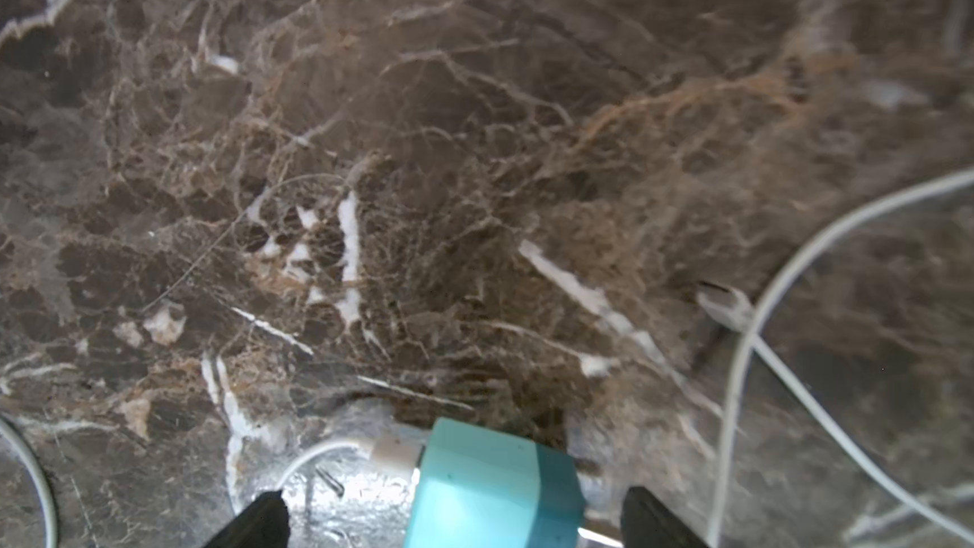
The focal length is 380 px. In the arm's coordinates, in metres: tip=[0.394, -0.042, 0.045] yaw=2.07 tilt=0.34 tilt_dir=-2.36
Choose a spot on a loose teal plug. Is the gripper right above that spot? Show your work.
Loose teal plug: pixel (490, 524)
Where the gripper would land: (457, 490)
Error right in the picture: about 0.009 m
Error up in the picture: about -0.008 m
Picture right, in the arm's axes = (cos(yaw), sin(yaw)) = (cos(2.07), sin(2.07)) = (-0.479, 0.878)
Picture up, in the arm's axes = (-sin(yaw), cos(yaw)) = (-0.878, -0.479)
Move = error right * picture right + error up * picture up = 0.009 * (-0.479, 0.878) + (-0.008) * (-0.878, -0.479) = (0.003, 0.012) m
New position = tip + move = (0.394, -0.042) + (0.003, 0.012) = (0.397, -0.030) m
Length of the move = sqrt(0.003^2 + 0.012^2) = 0.012 m
Lined up (within 0.02 m)? 0.012 < 0.02, so yes
